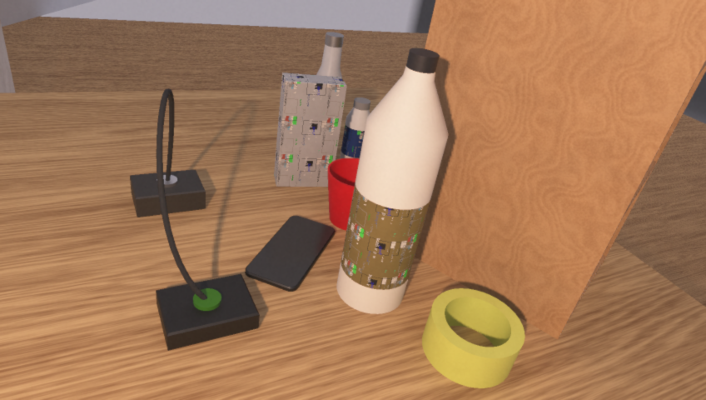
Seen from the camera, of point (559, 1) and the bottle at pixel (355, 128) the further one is the bottle at pixel (355, 128).
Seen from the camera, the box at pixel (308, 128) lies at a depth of 785 millimetres.
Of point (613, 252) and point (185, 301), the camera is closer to point (185, 301).
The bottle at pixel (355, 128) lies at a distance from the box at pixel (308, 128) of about 138 millimetres.
